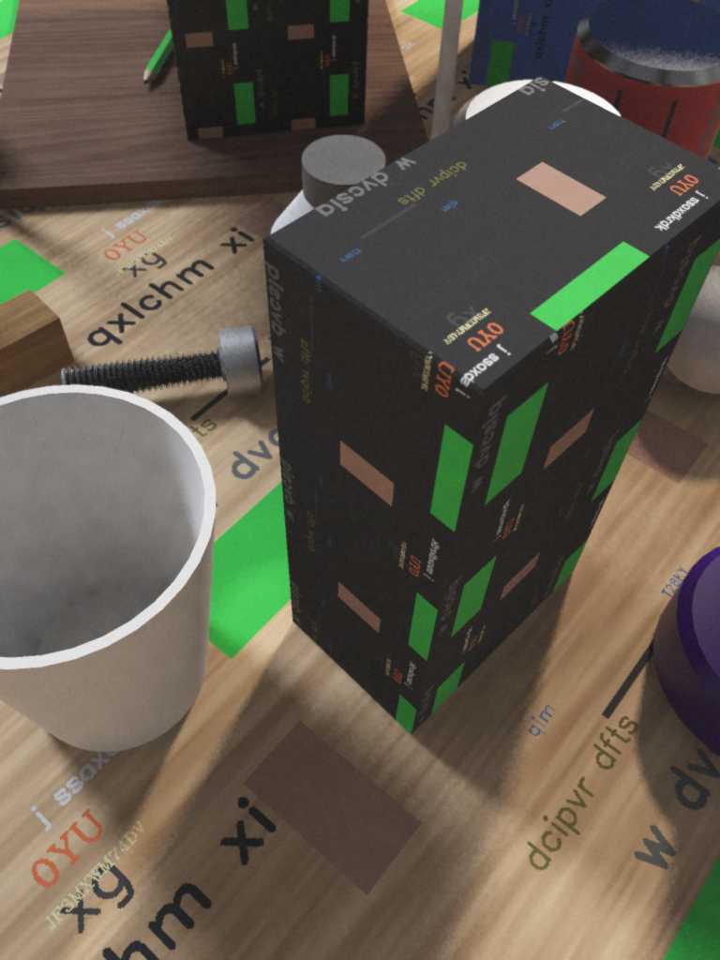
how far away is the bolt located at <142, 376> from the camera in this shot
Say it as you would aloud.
thirty-eight centimetres
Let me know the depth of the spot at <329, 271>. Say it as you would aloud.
eighteen centimetres
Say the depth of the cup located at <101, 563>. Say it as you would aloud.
thirty-two centimetres
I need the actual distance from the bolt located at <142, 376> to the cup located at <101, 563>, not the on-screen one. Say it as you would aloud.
nine centimetres
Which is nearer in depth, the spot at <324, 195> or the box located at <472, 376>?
the box located at <472, 376>
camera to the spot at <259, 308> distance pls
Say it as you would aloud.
forty-three centimetres
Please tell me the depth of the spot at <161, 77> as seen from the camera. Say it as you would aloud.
fifty-three centimetres
